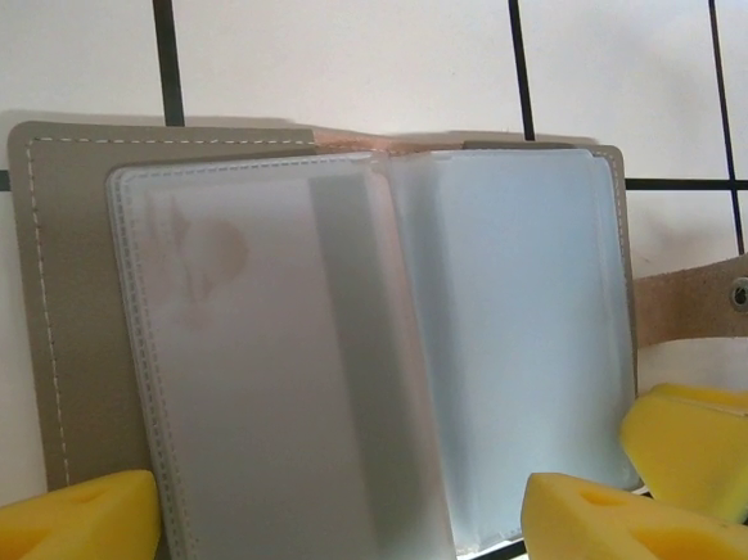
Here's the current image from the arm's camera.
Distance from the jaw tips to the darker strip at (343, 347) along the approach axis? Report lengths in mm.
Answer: 23mm
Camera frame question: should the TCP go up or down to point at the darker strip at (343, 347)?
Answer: up
